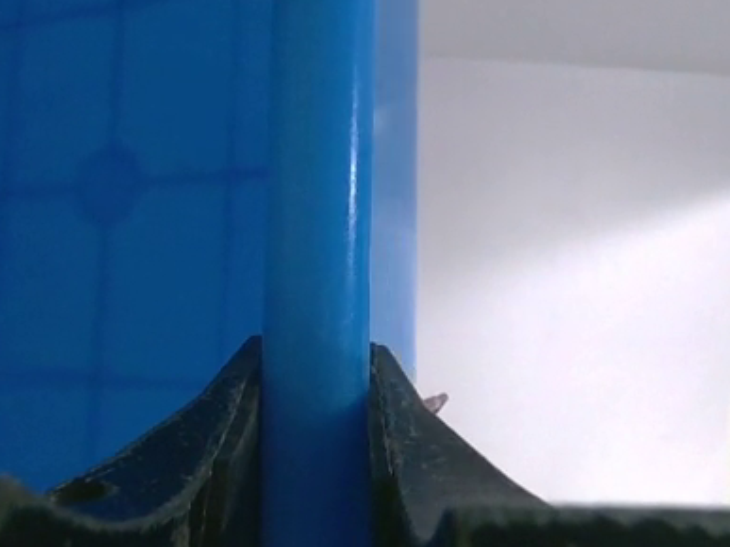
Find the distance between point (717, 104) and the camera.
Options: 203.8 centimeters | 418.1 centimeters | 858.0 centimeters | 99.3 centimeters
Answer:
99.3 centimeters
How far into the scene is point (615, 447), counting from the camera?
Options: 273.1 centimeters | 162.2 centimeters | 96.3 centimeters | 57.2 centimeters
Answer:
96.3 centimeters
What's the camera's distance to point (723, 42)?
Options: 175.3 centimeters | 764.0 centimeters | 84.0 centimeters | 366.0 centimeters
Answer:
84.0 centimeters
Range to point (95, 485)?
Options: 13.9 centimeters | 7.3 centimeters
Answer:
7.3 centimeters
